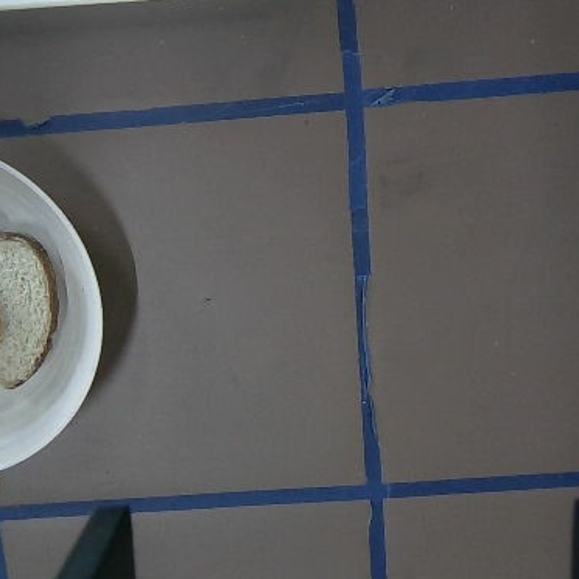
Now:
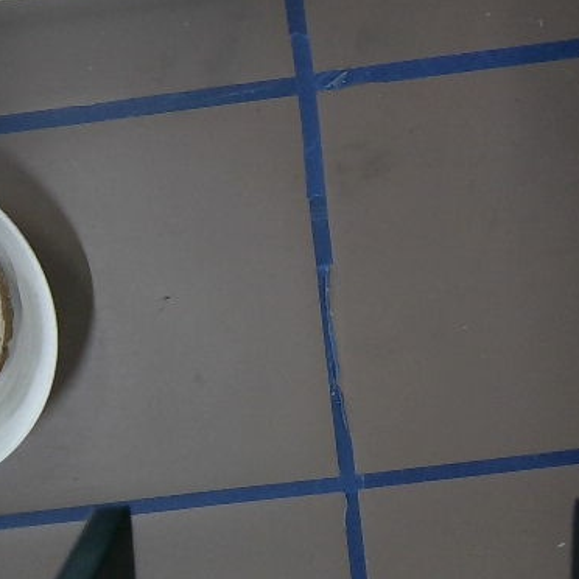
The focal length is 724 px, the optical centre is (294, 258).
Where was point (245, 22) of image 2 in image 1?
[299, 38]
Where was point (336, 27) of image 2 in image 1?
[387, 46]
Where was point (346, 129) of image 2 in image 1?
[390, 145]
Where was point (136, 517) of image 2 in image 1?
[163, 514]
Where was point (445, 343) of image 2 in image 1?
[476, 357]
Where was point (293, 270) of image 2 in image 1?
[331, 278]
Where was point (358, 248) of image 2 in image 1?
[396, 260]
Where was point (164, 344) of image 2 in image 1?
[201, 345]
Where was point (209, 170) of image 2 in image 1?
[256, 178]
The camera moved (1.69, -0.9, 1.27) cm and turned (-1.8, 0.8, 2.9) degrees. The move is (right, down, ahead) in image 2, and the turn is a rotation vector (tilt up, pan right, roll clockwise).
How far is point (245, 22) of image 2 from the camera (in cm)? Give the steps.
Match in image 1: (299, 38)
Lens distortion: small
Corrected for the turn = (299, 38) rotated by (1.8, -0.8, -2.9) degrees = (277, 13)
Parallax in x = 277 − 245 = 32 px
Pixels from centre = 277 − 294 = -17 px
Depth = (focal length × move right − pixels from centre × move ahead) / parallax = (724 × 1.69 − (-17) × 1.27) / 32 = (1223.56 − (-21.59)) / 32 = 1245.15 / 32 = 38.9 cm
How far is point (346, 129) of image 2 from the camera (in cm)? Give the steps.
Match in image 1: (390, 145)
Lens distortion: small
Corrected for the turn = (390, 145) rotated by (1.8, -0.8, -2.9) degrees = (374, 117)
Parallax in x = 374 − 346 = 28 px
Pixels from centre = 374 − 294 = 80 px
Depth = (focal length × move right − pixels from centre × move ahead) / parallax = (724 × 1.69 − 80 × 1.27) / 28 = (1223.56 − 101.6) / 28 = 1121.96 / 28 = 40.1 cm
